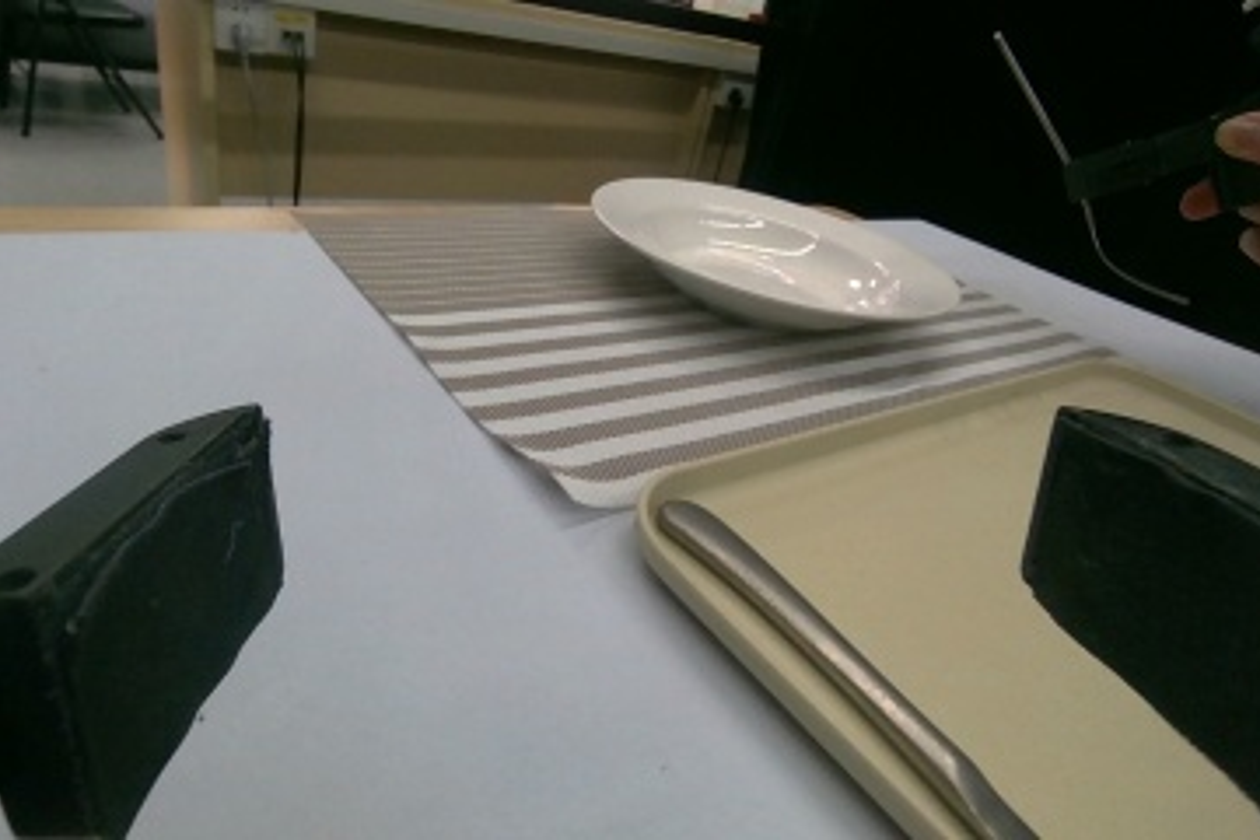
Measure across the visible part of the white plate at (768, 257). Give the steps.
Physical size ≈ 19.3 cm
Edge pixels: (595, 215), (947, 308)
Apparent size = √((947 - 595)² + (308 - 215)²) = 364 px
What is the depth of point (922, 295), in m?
0.418
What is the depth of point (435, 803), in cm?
15.4
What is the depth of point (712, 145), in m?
2.053
